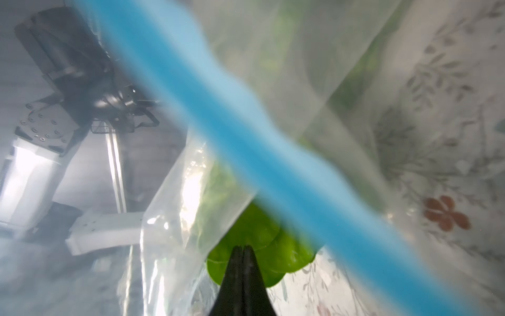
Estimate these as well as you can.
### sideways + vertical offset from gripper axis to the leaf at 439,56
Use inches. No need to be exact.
3in to the right, 4in up

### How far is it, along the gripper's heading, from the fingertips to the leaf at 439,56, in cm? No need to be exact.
2cm

